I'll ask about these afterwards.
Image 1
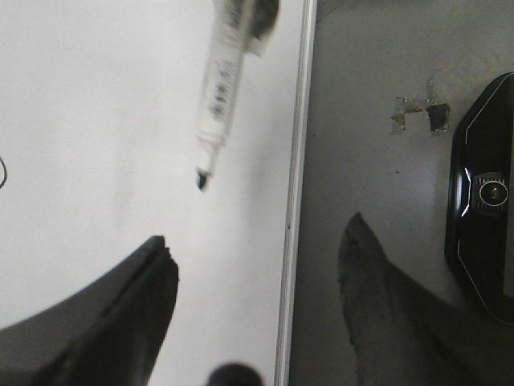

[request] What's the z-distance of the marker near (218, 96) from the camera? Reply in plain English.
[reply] About 16.3 cm from the camera.
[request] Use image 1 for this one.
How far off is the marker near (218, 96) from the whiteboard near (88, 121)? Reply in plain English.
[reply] They're about 16.7 cm apart.
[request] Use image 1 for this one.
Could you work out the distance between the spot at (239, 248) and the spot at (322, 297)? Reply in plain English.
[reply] Close to 72.4 cm.
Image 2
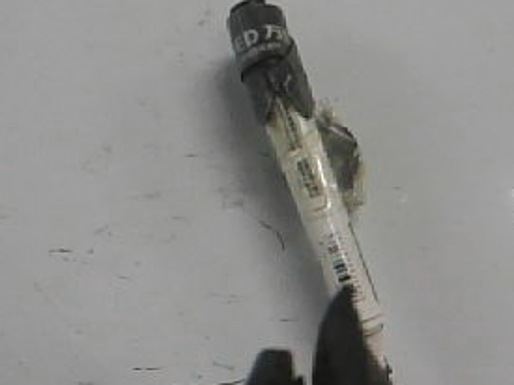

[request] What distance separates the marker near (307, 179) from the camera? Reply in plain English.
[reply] Its depth is about 29.5 cm.
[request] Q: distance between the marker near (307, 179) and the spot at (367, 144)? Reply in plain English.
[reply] They're about 3.7 cm apart.
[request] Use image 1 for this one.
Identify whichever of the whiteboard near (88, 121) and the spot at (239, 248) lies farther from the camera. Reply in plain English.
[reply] The more distant is the spot at (239, 248).
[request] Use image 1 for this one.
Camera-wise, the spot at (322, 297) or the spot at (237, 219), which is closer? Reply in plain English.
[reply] The spot at (237, 219) is nearer the lens.
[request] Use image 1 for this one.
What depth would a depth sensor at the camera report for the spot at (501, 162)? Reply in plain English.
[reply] About 79.5 cm from the camera.
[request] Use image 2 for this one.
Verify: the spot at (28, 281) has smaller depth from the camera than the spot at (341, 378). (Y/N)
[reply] N.
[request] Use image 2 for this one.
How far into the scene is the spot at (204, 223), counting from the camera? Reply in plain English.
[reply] Approximately 32.4 cm.
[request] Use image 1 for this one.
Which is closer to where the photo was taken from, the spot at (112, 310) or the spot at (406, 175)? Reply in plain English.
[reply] The spot at (112, 310) is the nearer one.
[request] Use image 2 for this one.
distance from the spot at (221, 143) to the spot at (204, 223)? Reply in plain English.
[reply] Around 2.9 cm, point to point.
